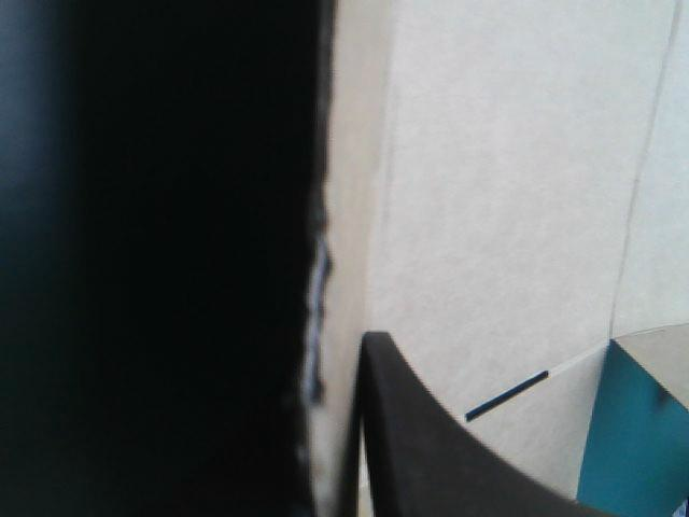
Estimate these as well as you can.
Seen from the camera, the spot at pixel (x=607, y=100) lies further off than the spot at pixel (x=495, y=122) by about 44 mm.
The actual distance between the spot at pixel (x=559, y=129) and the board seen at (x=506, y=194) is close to 39 mm.
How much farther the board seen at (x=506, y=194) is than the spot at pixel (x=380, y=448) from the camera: 125 mm.
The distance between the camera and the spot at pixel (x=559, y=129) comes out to 221 mm.
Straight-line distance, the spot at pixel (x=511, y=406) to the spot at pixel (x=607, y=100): 147 mm.
